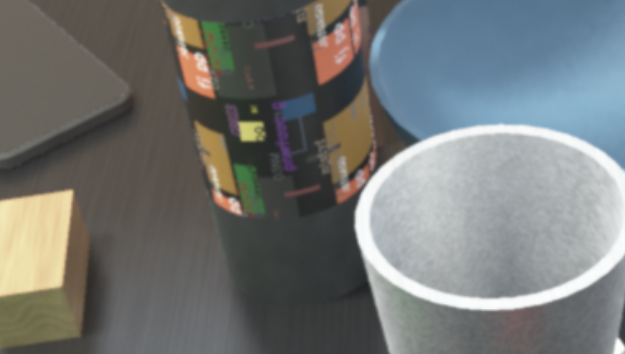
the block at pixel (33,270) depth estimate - 423 millimeters
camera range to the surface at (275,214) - 401 millimeters
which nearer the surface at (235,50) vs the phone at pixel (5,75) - The surface at (235,50)
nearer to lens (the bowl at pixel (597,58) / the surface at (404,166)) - The surface at (404,166)
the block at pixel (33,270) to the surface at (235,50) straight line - 118 millimeters
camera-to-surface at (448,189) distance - 319 millimeters
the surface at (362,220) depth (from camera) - 292 millimeters
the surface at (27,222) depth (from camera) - 445 millimeters
